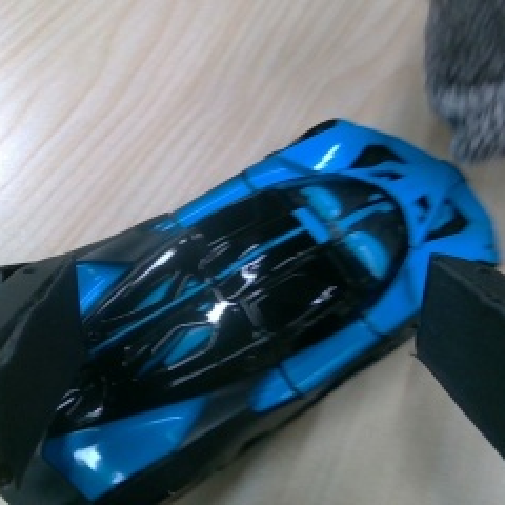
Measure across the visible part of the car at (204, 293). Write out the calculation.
Physical span ~ 6.2 cm
Opposite edges: (155, 219), (287, 417)
Span in pixels = sqrt((287 - 155)**2 + (417 - 219)**2) = 238 px
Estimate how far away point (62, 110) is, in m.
0.189
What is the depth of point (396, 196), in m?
0.131
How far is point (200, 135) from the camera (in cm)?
17.8
